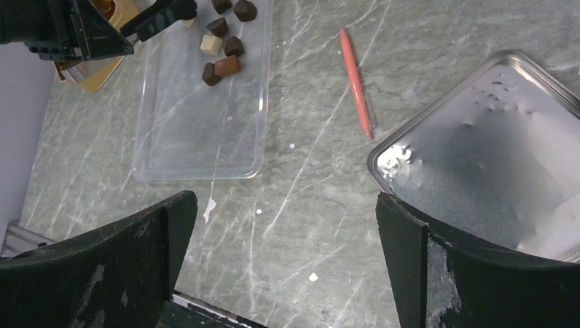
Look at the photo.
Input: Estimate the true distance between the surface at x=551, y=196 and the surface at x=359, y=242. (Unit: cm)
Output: 18
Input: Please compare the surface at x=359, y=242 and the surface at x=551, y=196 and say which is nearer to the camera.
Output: surface at x=551, y=196
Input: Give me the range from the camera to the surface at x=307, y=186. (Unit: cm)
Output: 39
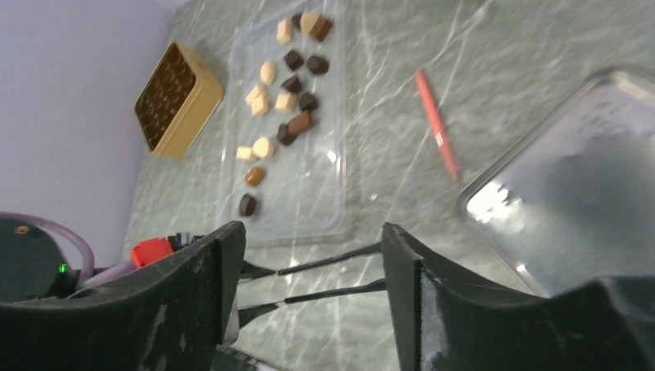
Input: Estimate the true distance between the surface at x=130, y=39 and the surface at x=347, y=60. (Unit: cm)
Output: 61
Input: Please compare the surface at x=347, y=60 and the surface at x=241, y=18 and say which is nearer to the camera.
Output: surface at x=347, y=60
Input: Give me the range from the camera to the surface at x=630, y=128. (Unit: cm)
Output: 29
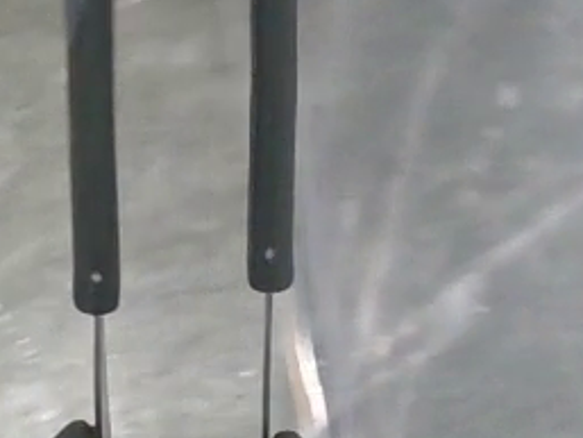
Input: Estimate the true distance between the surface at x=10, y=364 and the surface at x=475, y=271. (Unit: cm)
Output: 15
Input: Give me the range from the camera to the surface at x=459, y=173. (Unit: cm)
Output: 29
